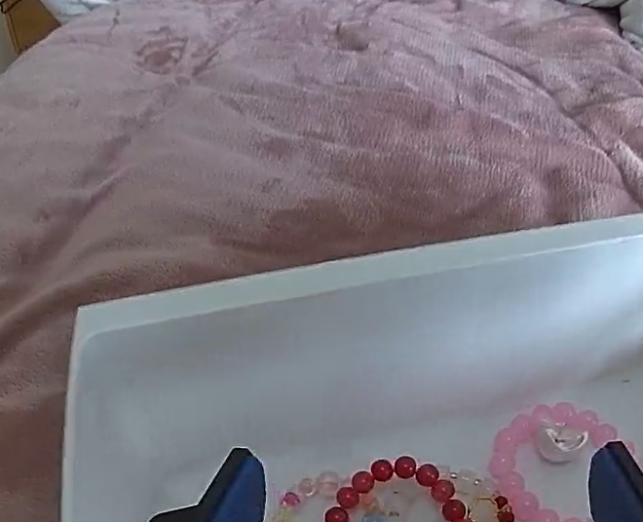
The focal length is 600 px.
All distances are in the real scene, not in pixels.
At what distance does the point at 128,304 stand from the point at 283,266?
0.15 meters

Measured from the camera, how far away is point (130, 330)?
19.9cm

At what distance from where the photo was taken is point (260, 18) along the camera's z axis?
62.1 centimetres

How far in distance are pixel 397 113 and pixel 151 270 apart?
0.788ft

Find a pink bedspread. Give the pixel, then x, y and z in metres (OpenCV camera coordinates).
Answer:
(319, 120), at (-0.004, -0.110, 0.462)

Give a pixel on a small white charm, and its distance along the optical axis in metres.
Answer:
[562, 443], 0.254 metres

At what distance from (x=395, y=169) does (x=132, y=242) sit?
0.19 m

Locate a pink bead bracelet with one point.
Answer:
(506,472)

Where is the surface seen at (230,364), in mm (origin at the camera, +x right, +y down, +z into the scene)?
(-34, 38, 219)

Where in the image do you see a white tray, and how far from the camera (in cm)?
[397,266], 21.3 cm

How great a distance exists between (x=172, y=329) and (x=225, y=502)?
116 mm

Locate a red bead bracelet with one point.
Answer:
[335,521]

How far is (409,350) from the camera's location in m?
0.23

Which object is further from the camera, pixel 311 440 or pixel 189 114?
pixel 189 114

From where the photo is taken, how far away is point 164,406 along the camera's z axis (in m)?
0.23

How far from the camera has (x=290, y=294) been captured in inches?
8.08

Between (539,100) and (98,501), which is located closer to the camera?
(98,501)

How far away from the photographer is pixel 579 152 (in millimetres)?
432

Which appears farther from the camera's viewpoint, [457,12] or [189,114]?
[457,12]

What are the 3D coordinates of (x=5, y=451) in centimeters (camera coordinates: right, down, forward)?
(-15.4, 8.5, 24.7)

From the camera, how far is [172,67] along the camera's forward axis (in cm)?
53.2

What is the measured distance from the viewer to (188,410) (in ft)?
0.75
